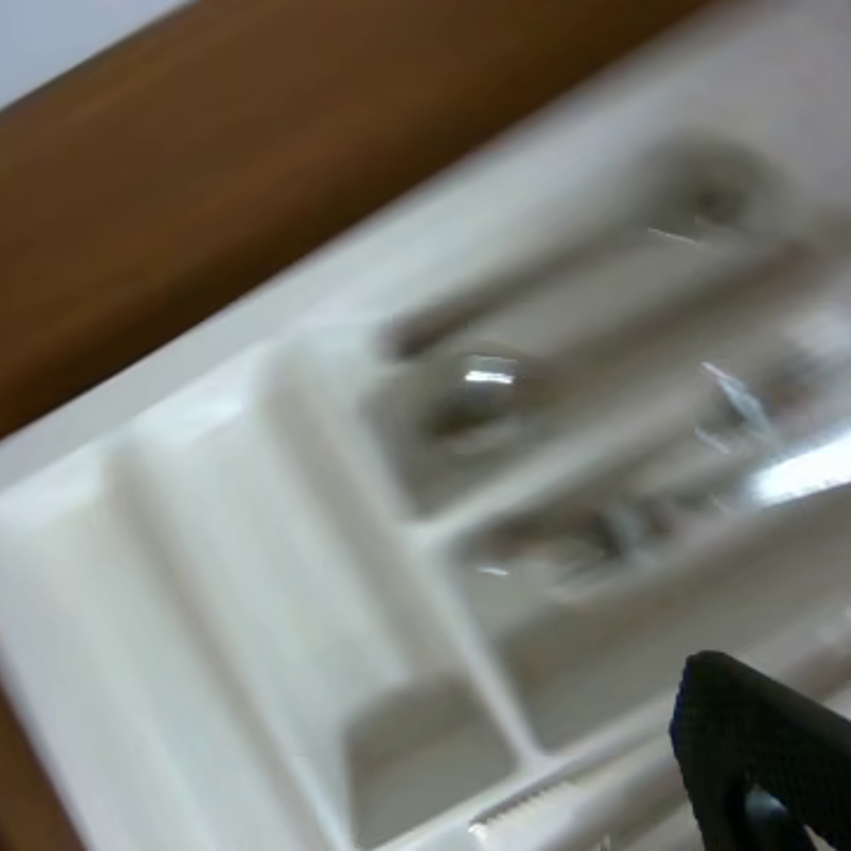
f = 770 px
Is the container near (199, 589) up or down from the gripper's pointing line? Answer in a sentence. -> It's down.
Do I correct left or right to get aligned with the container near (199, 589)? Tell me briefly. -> Should be left.
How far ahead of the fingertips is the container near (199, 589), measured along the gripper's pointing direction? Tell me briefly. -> 8.6 in.
